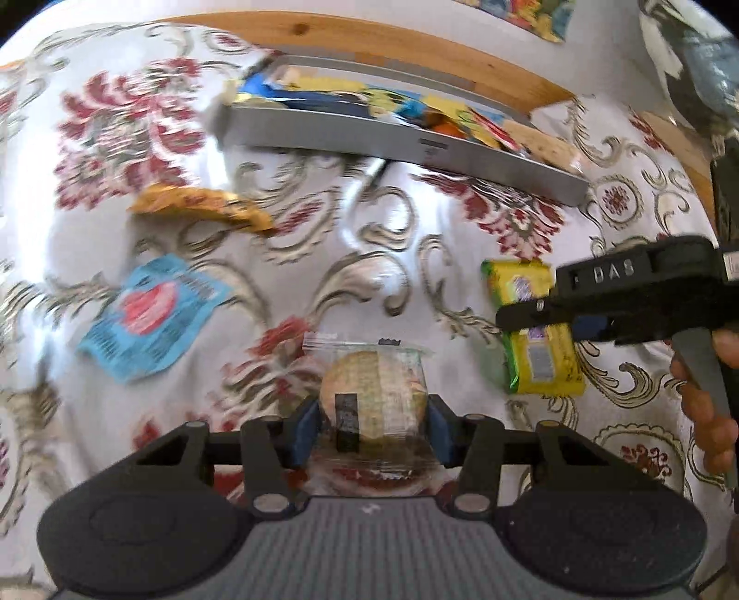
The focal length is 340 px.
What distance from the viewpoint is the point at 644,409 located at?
17.8 centimetres

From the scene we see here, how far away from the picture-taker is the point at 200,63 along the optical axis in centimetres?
24.1

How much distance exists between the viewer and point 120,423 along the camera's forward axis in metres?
0.123

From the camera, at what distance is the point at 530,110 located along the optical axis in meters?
0.448

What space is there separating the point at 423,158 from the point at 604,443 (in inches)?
10.30

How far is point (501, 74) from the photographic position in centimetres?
40.7

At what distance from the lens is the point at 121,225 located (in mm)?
184

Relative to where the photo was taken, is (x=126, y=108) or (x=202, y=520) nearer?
(x=202, y=520)

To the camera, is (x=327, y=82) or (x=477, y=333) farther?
(x=327, y=82)

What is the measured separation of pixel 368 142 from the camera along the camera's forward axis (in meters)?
0.259

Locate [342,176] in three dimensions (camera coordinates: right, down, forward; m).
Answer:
(-0.024, -0.113, 0.253)

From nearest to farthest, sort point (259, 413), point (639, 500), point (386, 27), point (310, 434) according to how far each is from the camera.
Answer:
point (639, 500), point (310, 434), point (259, 413), point (386, 27)

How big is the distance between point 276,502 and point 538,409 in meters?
0.177

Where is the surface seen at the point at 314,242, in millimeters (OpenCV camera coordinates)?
(-33, -45, 193)

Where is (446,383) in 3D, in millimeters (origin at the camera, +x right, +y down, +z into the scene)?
(45, 38, 201)

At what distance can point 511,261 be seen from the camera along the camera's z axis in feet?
0.815

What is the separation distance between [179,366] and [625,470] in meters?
0.189

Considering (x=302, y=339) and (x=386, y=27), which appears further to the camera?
(x=386, y=27)

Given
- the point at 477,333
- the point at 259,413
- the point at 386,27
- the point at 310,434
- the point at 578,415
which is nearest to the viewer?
the point at 310,434

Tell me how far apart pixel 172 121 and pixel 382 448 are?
0.294m

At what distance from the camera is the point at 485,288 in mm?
243

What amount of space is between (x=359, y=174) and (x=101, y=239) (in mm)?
196

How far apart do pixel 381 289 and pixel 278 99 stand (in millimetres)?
269
